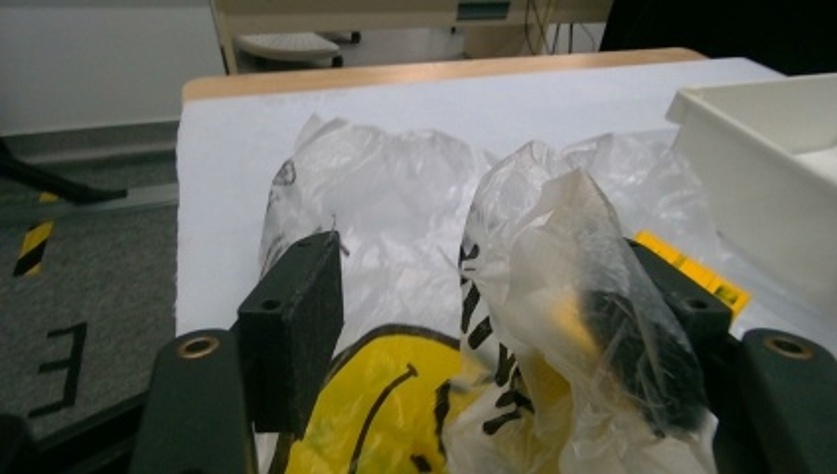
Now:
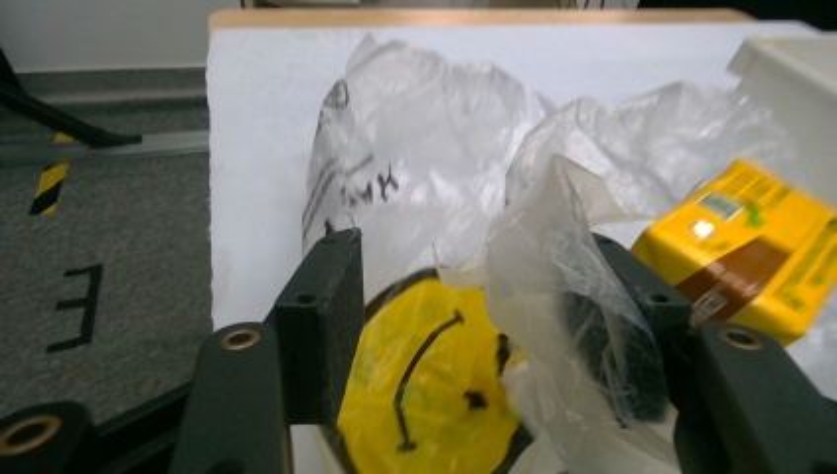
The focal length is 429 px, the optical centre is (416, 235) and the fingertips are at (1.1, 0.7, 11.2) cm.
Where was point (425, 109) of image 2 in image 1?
[369, 178]
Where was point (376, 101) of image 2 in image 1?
[321, 176]
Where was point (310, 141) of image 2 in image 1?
[262, 218]
